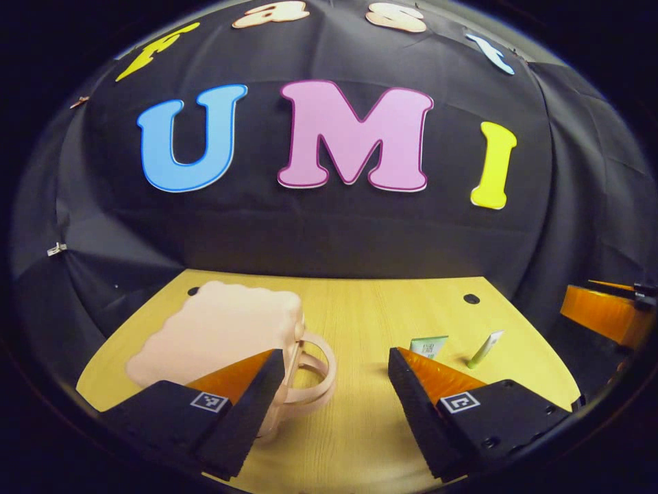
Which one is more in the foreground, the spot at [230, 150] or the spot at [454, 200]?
the spot at [230, 150]
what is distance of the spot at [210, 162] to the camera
17 inches
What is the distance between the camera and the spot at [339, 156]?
17 inches
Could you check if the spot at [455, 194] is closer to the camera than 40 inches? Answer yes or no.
yes
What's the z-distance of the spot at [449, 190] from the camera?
19 inches
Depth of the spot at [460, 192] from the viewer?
19 inches
